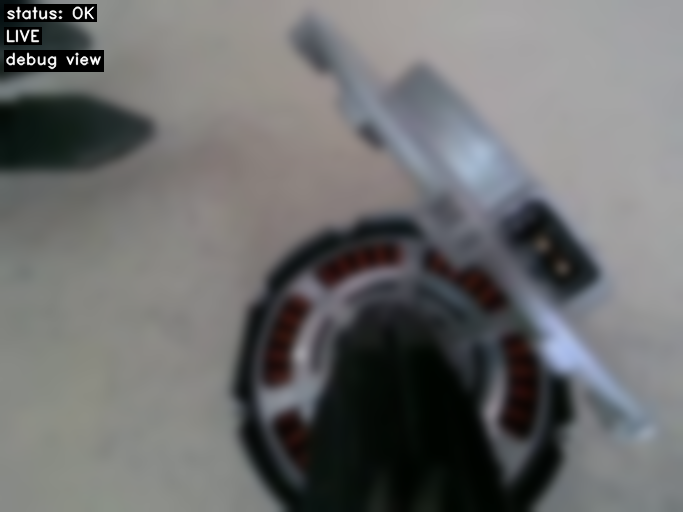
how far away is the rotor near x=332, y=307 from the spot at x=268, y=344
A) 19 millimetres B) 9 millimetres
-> A
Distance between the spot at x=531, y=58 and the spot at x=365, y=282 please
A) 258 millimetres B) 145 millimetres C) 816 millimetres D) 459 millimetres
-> B
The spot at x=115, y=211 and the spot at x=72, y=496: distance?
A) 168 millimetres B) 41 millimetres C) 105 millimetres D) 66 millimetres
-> C
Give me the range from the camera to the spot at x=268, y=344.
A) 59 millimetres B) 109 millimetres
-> B
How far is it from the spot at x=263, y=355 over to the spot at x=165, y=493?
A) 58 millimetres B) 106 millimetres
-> A
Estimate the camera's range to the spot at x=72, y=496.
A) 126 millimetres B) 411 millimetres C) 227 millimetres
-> A
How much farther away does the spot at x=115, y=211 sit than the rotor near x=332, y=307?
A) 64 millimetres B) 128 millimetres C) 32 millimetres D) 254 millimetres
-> A
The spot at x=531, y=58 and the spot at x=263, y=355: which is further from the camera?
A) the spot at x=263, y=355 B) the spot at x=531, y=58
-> B
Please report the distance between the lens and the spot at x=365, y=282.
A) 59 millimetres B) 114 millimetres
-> B
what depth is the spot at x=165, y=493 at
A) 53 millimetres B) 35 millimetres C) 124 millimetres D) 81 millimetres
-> C
